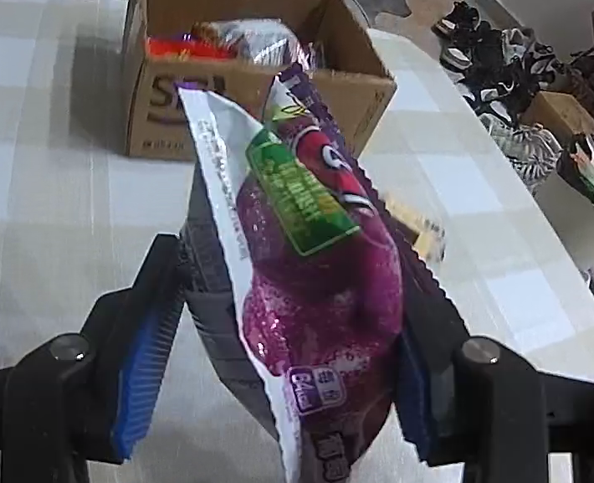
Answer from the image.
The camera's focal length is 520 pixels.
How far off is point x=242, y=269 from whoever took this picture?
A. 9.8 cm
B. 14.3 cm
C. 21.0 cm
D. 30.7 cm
A.
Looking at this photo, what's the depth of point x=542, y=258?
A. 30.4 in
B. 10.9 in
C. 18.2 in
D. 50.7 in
C.
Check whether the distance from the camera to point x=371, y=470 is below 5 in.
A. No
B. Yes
A.
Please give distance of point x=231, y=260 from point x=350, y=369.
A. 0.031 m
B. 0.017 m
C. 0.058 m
A.
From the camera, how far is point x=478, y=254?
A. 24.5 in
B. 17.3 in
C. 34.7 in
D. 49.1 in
B.
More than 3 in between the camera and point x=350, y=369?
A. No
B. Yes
B.
